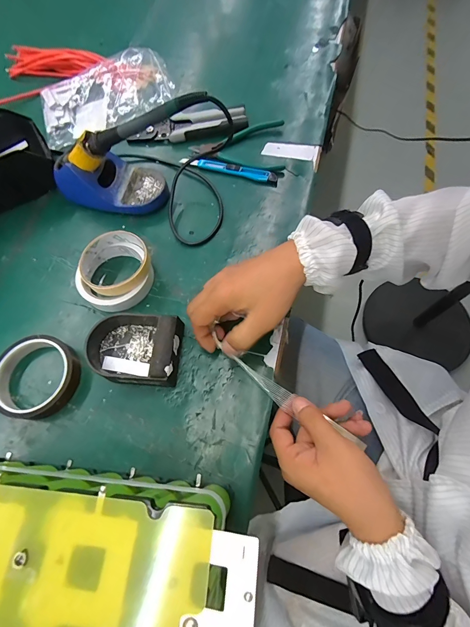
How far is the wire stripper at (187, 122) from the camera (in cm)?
51.1
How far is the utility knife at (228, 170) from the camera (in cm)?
47.5
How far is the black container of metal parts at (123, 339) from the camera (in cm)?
35.4
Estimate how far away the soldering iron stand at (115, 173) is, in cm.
43.9
